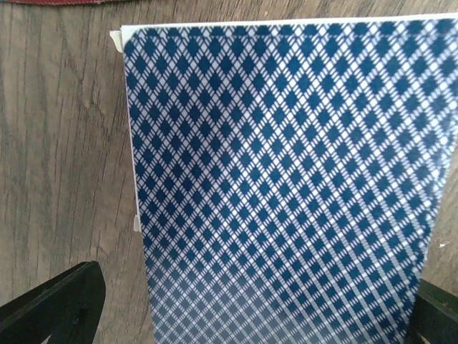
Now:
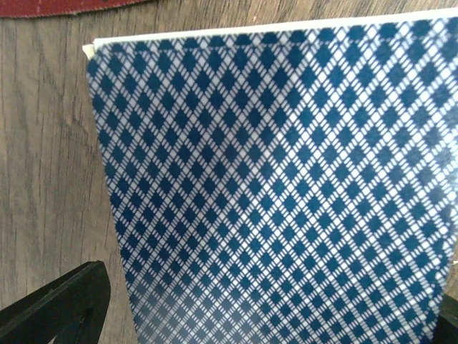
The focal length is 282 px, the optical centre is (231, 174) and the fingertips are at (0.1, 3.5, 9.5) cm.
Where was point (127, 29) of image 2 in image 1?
[147, 18]
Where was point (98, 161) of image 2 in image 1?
[113, 143]
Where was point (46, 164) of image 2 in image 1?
[62, 144]
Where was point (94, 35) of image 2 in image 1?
[115, 23]
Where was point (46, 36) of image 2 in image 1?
[70, 23]
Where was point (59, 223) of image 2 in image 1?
[72, 201]
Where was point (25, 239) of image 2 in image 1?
[38, 215]
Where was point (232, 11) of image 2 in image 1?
[245, 6]
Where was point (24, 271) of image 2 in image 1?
[36, 247]
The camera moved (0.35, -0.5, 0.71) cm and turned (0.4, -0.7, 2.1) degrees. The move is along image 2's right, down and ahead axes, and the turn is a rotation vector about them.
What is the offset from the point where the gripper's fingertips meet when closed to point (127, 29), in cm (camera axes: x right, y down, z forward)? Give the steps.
Same point in image 1: (147, 18)
Lens distortion: small
With the camera's turn undone = (147, 18) rotated by (-0.4, 0.7, -2.1) degrees = (145, 24)
Disparity in x = 145 − 127 = 18 px
Pixels from centre = 145 − 231 = -86 px
Depth = (focal length × move right − pixels from centre × move ahead) / disparity = (282 × 0.35 − (-86) × 0.71) / 18 = (98.7 − (-61.06)) / 18 = 159.76 / 18 = 8.9 cm
Right of the camera = (x − centre x) × depth / focal length = (127 − 231) × 8.9 / 282 = -3.3 cm
Down from the camera = (y − centre y) × depth / focal length = (29 − 174) × 8.9 / 282 = -4.6 cm
Offset = (right, down, depth) − fingertips = (-3.3, -4.6, 8.9) − (0.1, 3.5, 9.5) = (-3.4, -8.1, -0.6) cm
Between the fingers? no
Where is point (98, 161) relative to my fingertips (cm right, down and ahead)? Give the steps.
Same point in image 1: (113, 143)
Lens distortion: small
With the camera's turn undone = (113, 143) rotated by (-0.4, 0.7, -2.1) degrees = (116, 149)
Disparity in x = 116 − 98 = 18 px
Pixels from centre = 116 − 231 = -115 px
Depth = (focal length × move right − pixels from centre × move ahead) / disparity = (282 × 0.35 − (-115) × 0.71) / 18 = (98.7 − (-81.65)) / 18 = 180.35 / 18 = 10.0 cm
Right of the camera = (x − centre x) × depth / focal length = (98 − 231) × 10.0 / 282 = -4.7 cm
Down from the camera = (y − centre y) × depth / focal length = (161 − 174) × 10.0 / 282 = -0.5 cm
Offset = (right, down, depth) − fingertips = (-4.7, -0.5, 10.0) − (0.1, 3.5, 9.5) = (-4.8, -4.0, 0.5) cm
Between the fingers? no
